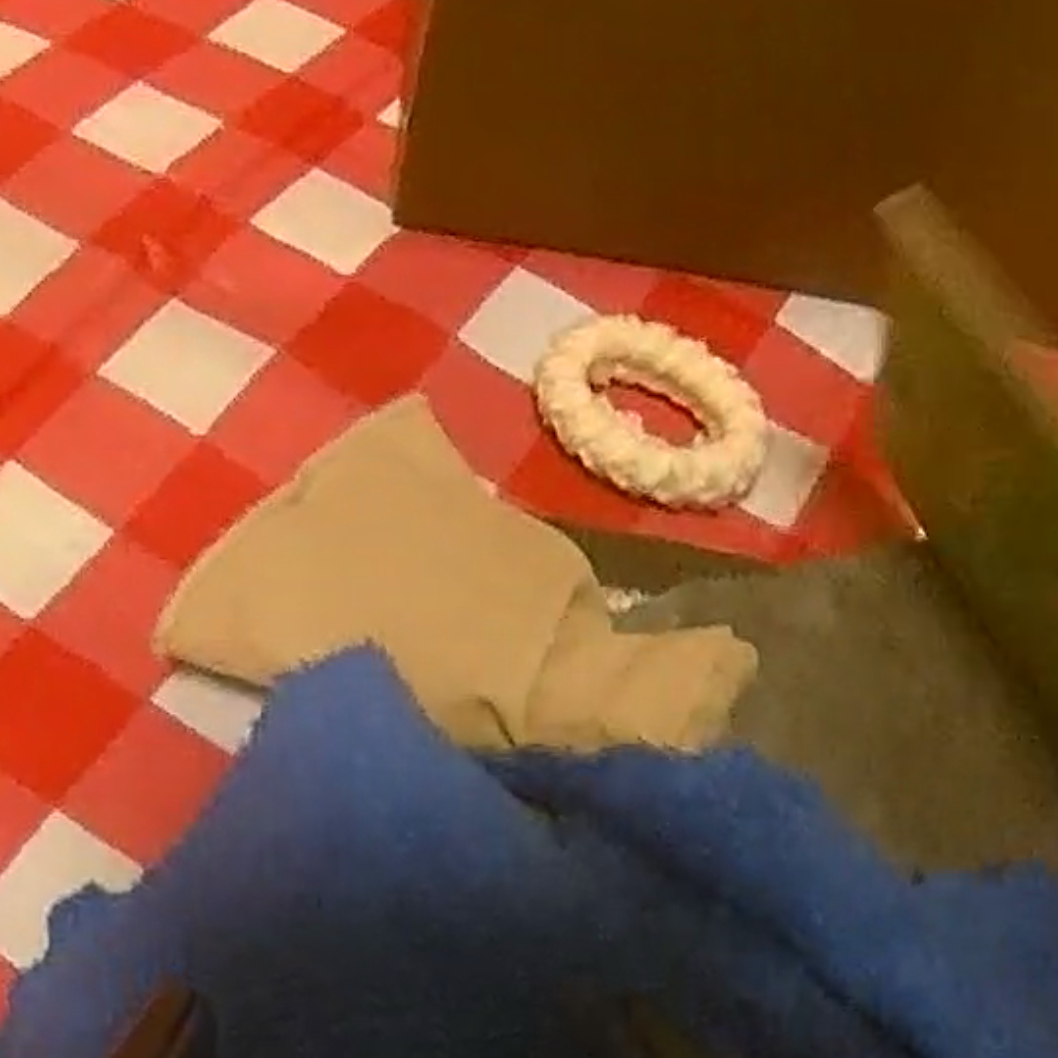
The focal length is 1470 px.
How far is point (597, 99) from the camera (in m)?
0.291
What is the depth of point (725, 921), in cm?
19.4
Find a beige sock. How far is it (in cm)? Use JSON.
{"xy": [377, 546], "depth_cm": 24.5}
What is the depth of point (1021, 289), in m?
0.330
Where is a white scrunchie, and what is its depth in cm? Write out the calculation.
Pixel: (705, 474)
Opposite edges: (546, 355), (760, 470)
Span in the image = sqrt((760 - 546)**2 + (470 - 355)**2) = 243 px
Physical span ~ 5.0 cm
Depth = focal length * physical span / span in the image = 1470 * 5.0 / 243 = 30.2 cm
